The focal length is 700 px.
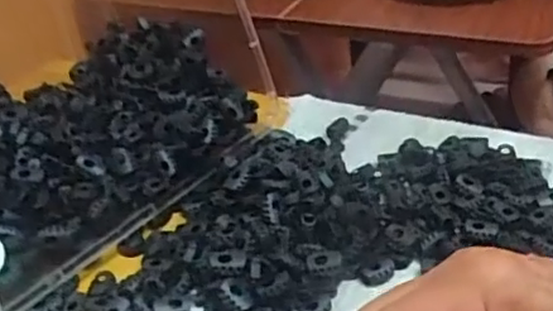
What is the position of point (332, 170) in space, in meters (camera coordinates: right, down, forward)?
(0.041, 0.011, 0.507)

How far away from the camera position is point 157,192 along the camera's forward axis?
1.682 feet

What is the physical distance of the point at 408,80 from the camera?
156.9cm

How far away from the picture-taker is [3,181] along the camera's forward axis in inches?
19.87

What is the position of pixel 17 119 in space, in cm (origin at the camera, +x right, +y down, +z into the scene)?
(-19.0, -2.6, 55.0)

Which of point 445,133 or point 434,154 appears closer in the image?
point 434,154

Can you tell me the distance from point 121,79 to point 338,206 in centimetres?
23.3

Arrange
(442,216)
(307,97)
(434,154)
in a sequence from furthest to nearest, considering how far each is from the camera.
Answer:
1. (307,97)
2. (434,154)
3. (442,216)

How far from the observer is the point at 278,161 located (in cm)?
50.4

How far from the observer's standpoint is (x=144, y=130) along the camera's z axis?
1.820 feet

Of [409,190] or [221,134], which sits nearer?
[409,190]

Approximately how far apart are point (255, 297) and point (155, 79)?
0.769ft

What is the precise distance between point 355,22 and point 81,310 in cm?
40.2

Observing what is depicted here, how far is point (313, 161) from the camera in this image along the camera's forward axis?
51.5 centimetres

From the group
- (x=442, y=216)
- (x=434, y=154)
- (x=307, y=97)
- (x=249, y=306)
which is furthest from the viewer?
(x=307, y=97)

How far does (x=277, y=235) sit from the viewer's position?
0.448 m

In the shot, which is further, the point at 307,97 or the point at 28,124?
the point at 307,97

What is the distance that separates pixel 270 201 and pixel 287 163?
0.041 m

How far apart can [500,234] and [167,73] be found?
293mm

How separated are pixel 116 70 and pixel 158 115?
2.60 inches

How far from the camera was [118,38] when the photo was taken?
0.619 meters

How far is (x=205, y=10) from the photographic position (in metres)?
0.785

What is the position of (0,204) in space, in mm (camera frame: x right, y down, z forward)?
(-182, 33, 497)
